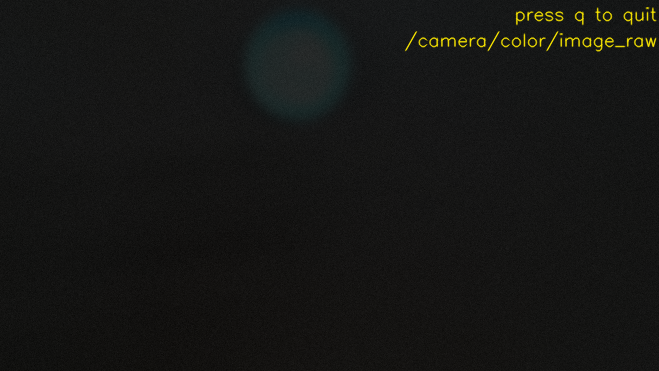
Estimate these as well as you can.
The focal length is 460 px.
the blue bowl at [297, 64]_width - 12.4 cm
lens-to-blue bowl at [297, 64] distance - 55.0 cm
